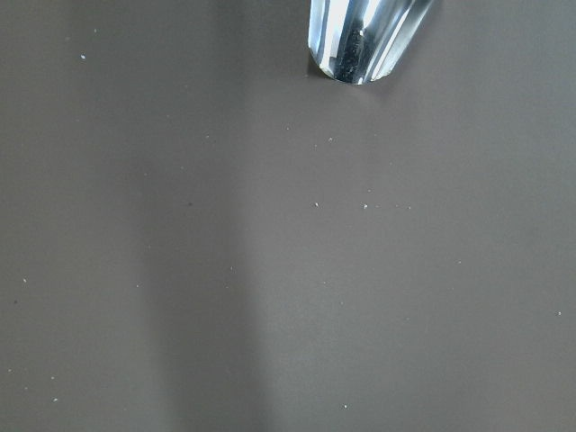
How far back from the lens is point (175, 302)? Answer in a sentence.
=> It's roughly 0.363 meters from the lens.
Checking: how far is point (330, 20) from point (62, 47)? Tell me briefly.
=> Estimated: 0.218 meters.
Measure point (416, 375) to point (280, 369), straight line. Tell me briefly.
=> About 0.120 meters.
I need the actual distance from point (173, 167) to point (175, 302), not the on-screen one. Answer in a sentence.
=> That's roughly 0.117 meters.
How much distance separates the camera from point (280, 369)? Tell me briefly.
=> Approximately 0.368 meters.
